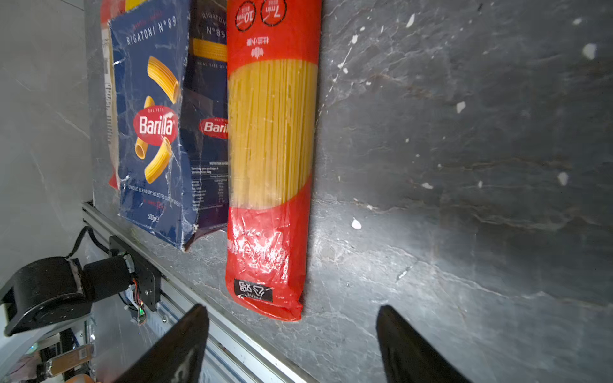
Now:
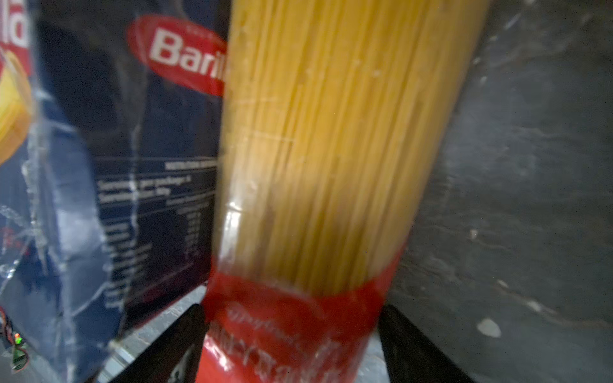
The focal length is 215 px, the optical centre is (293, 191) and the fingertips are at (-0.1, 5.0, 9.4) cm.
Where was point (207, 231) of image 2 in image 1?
[226, 191]
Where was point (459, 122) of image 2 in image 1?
[322, 130]
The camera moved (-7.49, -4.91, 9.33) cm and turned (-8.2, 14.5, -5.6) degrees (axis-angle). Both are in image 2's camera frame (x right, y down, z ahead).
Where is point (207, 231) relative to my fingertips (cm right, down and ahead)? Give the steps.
In image 1: (226, 191)
Lens distortion: small
Without the rotation = (226, 191) rotated by (8.2, -14.5, 5.6) degrees = (160, 148)
Disparity in y = 148 - 231 = -83 px
Pixels from centre = 148 - 191 = -43 px
Depth = (focal length * move down - pixels from centre * move ahead) / disparity = (215 * (-4.91) - (-43) * 9.33) / (-83) = (-1055.65 - (-401.19)) / (-83) = -654.46 / (-83) = 7.9 cm
Right of the camera = (x - centre x) * depth / focal length = (207 - 293) * 7.9 / 215 = -3.2 cm
Down from the camera = (y - centre y) * depth / focal length = (231 - 191) * 7.9 / 215 = 1.5 cm
From the fingertips = (right, down, depth) - fingertips = (-3.2, 1.5, 7.9) - (-0.1, 5.0, 9.4) = (-3.1, -3.5, -1.5) cm
Between the fingers? no
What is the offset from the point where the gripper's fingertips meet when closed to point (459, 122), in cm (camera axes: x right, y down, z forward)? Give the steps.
In image 1: (322, 130)
Lens distortion: small
Without the rotation = (322, 130) rotated by (8.2, -14.5, 5.6) degrees = (275, 96)
Disparity in x = 275 - 459 = -184 px
Pixels from centre = 275 - 293 = -18 px
Depth = (focal length * move right - pixels from centre * move ahead) / disparity = (215 * (-7.49) - (-18) * 9.33) / (-184) = (-1610.35 - (-167.94)) / (-184) = -1442.41 / (-184) = 7.8 cm
Right of the camera = (x - centre x) * depth / focal length = (459 - 293) * 7.8 / 215 = 6.0 cm
Down from the camera = (y - centre y) * depth / focal length = (122 - 191) * 7.8 / 215 = -2.5 cm
From the fingertips = (right, down, depth) - fingertips = (6.0, -2.5, 7.8) - (-0.1, 5.0, 9.4) = (6.1, -7.5, -1.6) cm
Between the fingers? no
